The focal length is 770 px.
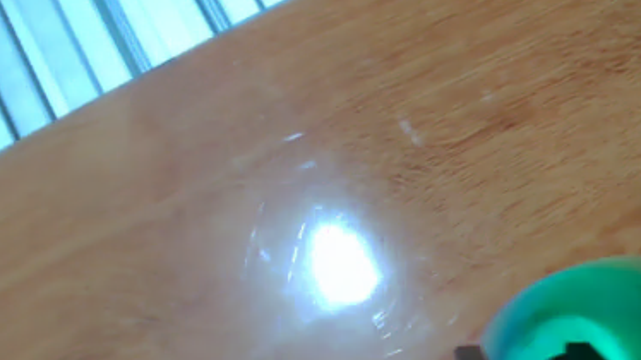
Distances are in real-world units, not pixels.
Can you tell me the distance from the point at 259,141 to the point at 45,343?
13.5 cm

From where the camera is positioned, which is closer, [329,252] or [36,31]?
[329,252]

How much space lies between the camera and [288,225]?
0.370 m

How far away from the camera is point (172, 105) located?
0.389m

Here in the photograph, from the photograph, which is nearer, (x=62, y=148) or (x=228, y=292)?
(x=228, y=292)

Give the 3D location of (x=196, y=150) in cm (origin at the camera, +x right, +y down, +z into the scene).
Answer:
(-6.0, -1.4, 38.3)

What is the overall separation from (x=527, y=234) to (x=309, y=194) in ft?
0.344

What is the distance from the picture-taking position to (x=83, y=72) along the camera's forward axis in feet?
1.314

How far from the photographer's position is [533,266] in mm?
353

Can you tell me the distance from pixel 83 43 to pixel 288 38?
0.104m

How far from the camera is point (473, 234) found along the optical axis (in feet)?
1.177

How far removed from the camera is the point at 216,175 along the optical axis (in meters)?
0.379

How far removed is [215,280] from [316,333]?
54 millimetres

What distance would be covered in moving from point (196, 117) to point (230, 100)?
0.73 inches

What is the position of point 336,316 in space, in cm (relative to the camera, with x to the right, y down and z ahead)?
(0.8, 6.3, 35.9)

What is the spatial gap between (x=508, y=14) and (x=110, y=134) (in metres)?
0.204

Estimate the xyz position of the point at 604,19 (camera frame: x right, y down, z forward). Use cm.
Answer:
(14.0, -7.9, 37.3)

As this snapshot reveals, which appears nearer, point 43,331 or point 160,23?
point 43,331

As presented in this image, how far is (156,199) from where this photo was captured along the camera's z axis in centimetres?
38.0

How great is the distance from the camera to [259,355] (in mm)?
359

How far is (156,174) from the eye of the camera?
38.3cm
